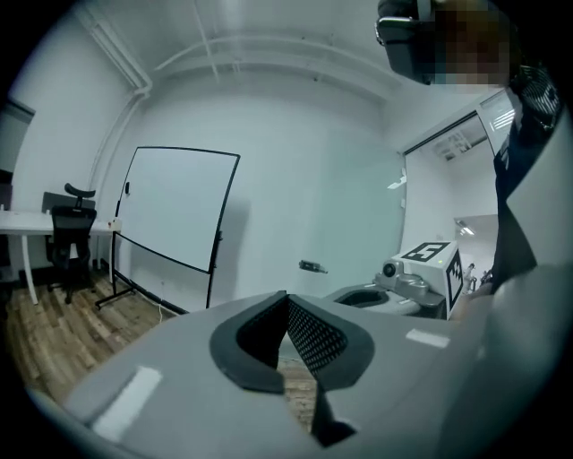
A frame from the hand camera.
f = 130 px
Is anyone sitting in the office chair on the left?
No, the chair is empty.
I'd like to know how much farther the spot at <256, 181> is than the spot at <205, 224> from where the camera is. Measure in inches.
around 17 inches
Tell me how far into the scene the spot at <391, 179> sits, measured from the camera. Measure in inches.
around 44 inches
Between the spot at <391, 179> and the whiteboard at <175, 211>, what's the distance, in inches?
around 79 inches
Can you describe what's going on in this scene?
This is a wide fisheye view of a bright white room, with dark gripper fingers at the bottom in the foreground. A whiteboard stands towards the left near a desk and a black chair, while a person is partly visible on the right beside another device with black-and-white square markers on it. Pipes run along the wall and ceiling, and a glassy panel stands near the opening on the right.
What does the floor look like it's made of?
It looks like wood planks or a wood-look laminate in mixed brown tones.
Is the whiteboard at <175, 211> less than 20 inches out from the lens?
no
